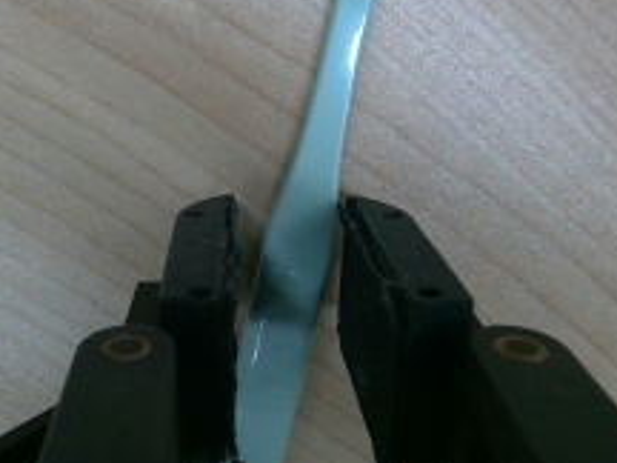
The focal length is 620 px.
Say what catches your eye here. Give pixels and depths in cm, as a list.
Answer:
- pale blue plastic toothbrush (318, 152): 10.7 cm

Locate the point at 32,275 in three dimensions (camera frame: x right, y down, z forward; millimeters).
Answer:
(-51, 8, 110)

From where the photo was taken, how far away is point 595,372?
128 millimetres

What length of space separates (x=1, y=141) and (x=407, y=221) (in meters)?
0.070

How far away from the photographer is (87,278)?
11.1 centimetres

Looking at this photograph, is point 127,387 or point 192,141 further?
point 192,141

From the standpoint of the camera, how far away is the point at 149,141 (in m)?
0.105

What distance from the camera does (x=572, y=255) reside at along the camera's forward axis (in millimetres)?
120

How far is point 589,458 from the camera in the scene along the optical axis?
57 millimetres

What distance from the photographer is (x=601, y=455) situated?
0.188ft

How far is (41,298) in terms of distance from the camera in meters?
0.111

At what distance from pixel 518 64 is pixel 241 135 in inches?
1.90

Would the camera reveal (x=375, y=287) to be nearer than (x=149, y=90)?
Yes

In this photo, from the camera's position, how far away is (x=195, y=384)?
0.239 ft

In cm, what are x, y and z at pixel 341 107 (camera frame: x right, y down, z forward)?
(0.5, -2.1, 10.6)

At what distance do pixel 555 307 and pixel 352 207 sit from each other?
49 millimetres
